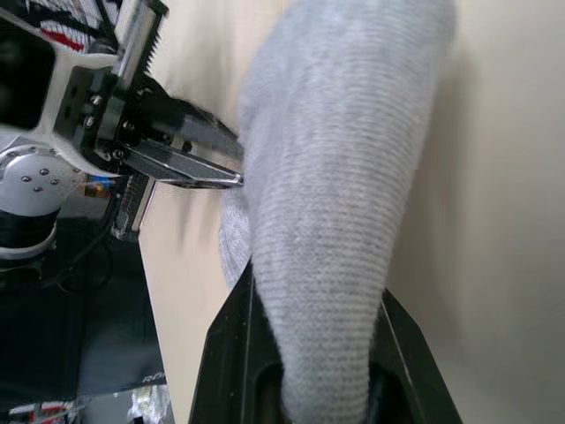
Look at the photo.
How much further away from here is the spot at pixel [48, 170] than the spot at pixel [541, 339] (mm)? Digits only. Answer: 175
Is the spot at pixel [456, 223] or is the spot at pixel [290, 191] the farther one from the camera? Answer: spot at pixel [456, 223]
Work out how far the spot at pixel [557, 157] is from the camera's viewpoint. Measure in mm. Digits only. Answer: 76
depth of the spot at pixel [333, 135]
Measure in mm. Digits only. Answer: 57
